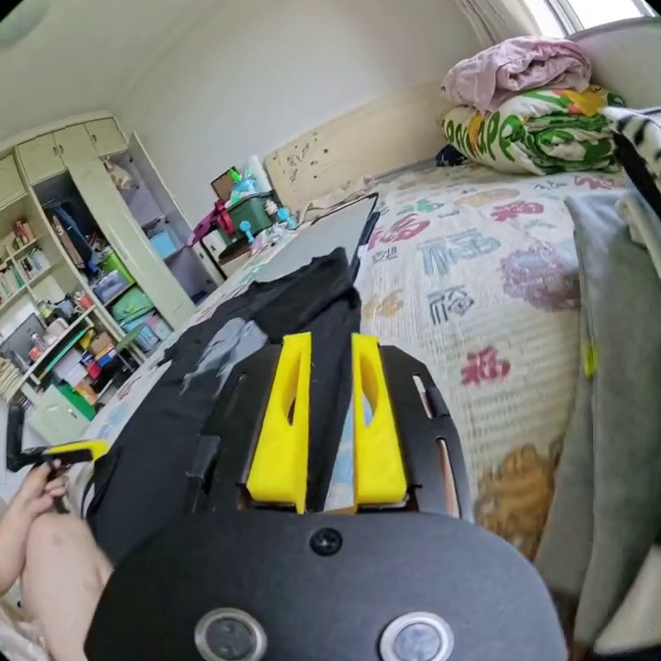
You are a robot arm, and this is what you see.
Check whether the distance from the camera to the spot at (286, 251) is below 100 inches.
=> yes
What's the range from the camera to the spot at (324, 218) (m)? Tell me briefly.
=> The spot at (324, 218) has a depth from the camera of 1.665 metres.
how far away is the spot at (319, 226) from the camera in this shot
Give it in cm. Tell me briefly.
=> The spot at (319, 226) is at a depth of 145.5 centimetres.
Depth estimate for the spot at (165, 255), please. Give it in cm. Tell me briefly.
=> The spot at (165, 255) sits 301.7 centimetres from the camera.
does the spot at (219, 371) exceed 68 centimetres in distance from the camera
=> no
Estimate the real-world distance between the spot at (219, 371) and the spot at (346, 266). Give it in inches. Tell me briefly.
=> The spot at (219, 371) and the spot at (346, 266) are 14.8 inches apart.
